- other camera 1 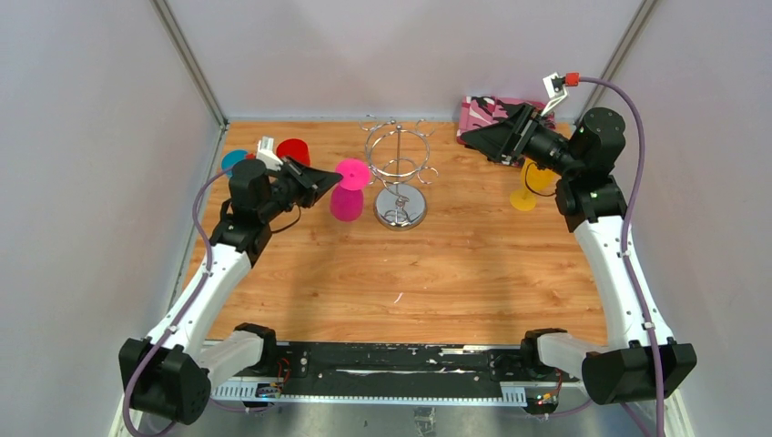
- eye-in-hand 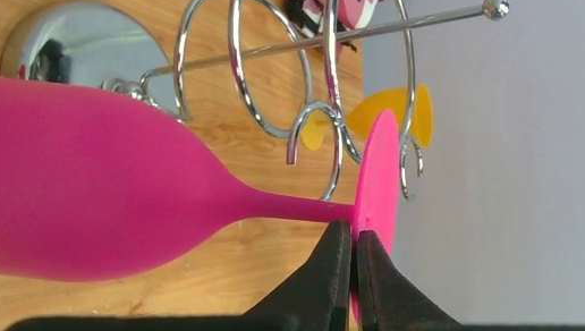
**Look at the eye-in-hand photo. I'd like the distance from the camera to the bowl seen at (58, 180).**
Its depth is about 17.3 centimetres.

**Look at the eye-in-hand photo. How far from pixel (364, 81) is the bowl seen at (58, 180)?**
Looks like 82.2 centimetres.

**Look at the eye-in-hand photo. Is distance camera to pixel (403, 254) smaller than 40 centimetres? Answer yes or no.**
no

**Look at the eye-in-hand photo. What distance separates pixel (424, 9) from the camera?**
The camera is 89.2 centimetres from pixel (424, 9).

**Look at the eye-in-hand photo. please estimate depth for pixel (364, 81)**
Approximately 94.7 centimetres.

